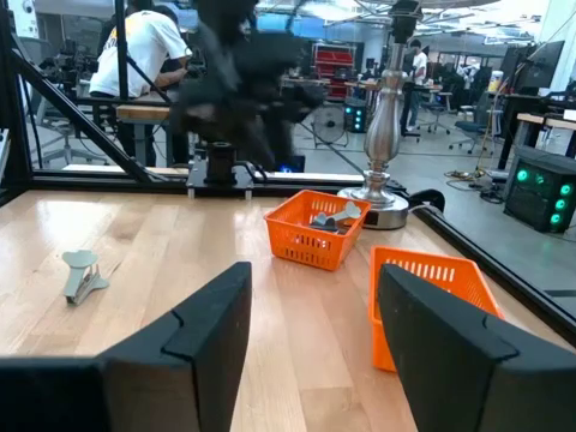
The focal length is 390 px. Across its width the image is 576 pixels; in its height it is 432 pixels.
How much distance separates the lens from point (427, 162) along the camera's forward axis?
13.836 feet

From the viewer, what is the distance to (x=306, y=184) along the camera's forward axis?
0.813 meters

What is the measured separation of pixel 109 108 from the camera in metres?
1.950

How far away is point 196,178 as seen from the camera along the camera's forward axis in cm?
74.4

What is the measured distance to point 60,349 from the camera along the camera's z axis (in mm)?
329

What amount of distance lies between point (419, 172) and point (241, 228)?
137.83 inches

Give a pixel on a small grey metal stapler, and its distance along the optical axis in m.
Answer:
(81,276), 0.395 m

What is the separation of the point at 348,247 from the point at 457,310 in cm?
44.9

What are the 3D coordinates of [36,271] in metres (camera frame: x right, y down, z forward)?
(-0.290, 0.064, 0.444)

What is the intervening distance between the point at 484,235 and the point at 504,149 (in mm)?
1309

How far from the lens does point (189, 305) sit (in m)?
0.078

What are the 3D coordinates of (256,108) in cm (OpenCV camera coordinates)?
(-3.4, -11.4, 41.7)

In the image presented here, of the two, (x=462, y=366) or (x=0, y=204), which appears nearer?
(x=462, y=366)

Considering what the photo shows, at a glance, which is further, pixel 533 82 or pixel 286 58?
pixel 533 82

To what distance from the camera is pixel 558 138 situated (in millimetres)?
3342

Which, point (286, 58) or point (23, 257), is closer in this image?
point (286, 58)

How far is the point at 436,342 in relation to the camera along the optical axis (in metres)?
0.074

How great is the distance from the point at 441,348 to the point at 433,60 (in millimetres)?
4793
